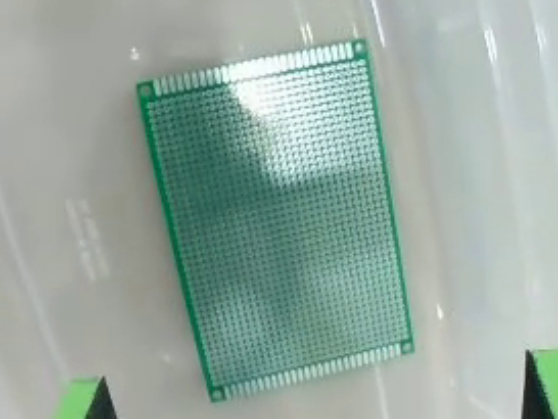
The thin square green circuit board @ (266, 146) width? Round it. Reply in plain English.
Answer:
To fit around the thin square green circuit board @ (266, 146), the fingers should spread 8 cm.
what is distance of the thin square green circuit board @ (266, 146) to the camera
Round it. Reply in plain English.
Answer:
In this image, the depth of the thin square green circuit board @ (266, 146) is roughly 25 cm.
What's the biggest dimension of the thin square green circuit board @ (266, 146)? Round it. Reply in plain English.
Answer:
In the real world, the longest dimension of the thin square green circuit board @ (266, 146) is about 12 cm.
